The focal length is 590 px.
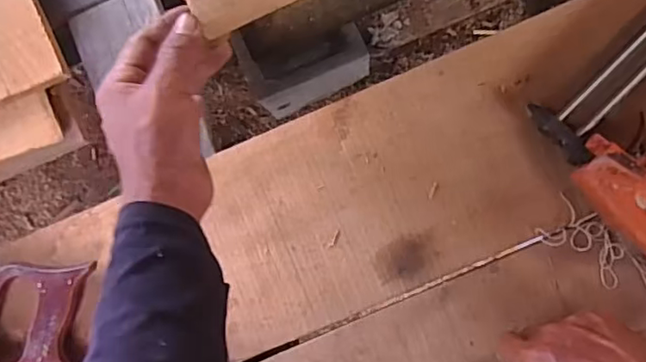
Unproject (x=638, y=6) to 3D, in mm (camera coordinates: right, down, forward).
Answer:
(277, -153, 500)

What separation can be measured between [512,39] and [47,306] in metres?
0.481

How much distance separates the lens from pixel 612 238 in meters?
0.516

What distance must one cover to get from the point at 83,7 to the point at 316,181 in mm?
288

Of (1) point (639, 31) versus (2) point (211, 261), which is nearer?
(2) point (211, 261)

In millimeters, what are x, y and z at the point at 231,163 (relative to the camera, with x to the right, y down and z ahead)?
(-84, -16, 552)

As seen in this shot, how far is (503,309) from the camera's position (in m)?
0.529

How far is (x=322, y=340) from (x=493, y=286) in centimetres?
16.1

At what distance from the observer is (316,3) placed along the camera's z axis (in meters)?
0.647

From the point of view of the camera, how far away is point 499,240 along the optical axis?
1.732ft

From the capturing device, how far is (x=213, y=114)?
1354 millimetres

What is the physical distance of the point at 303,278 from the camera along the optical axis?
54.5 cm

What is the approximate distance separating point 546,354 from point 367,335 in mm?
163

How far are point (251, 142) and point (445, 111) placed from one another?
181mm

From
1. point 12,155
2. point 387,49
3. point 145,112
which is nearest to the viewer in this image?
point 145,112

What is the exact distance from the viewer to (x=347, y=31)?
3.588ft

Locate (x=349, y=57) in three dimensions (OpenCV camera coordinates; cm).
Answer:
(5.2, -23.9, 112.9)

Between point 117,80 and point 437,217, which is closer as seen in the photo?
point 117,80

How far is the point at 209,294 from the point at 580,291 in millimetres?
331

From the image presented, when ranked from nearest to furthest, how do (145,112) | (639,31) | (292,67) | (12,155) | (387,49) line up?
(145,112), (639,31), (12,155), (292,67), (387,49)

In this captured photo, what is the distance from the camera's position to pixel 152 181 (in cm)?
36.8

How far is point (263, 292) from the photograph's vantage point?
54.8cm

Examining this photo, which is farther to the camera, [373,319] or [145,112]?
[373,319]
